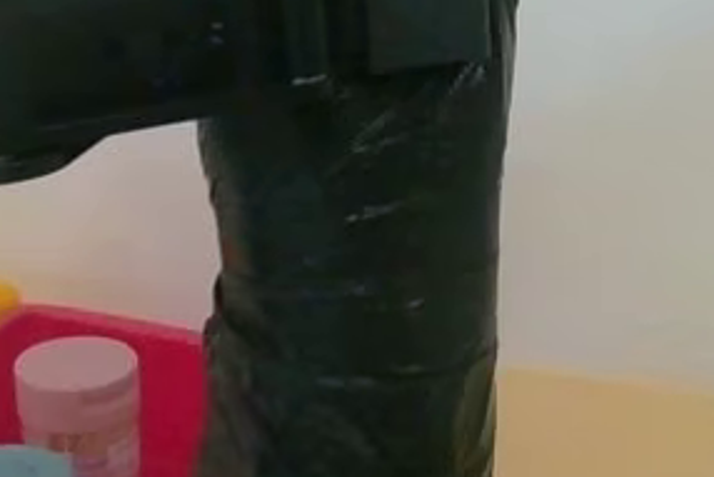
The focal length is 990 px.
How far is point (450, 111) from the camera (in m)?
0.15
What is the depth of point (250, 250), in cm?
16.4
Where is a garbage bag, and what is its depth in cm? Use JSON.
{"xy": [348, 443], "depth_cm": 17.1}
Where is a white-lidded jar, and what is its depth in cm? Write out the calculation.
Location: (76, 385)
Edges: (26, 440), (138, 440)
Size in pixels = 138 − 26 = 112 px
Actual size ≈ 4.4 cm
Distance = focal length × actual size ÷ size in pixels = 990 × 4.4 ÷ 112 = 38.9 cm
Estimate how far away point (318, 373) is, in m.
0.17
